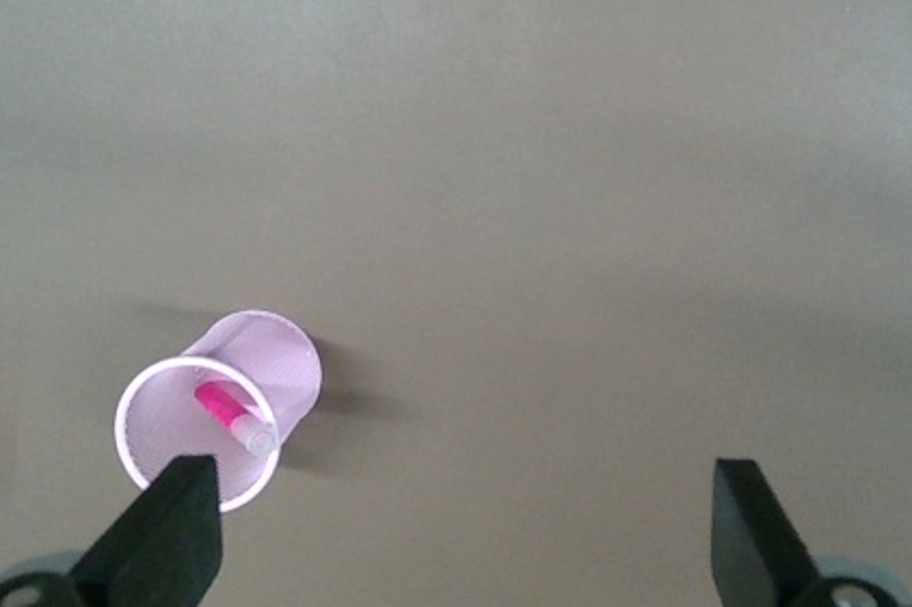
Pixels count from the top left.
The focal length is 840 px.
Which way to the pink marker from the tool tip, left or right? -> Left
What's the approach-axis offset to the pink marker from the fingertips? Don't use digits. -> Twenty-six centimetres
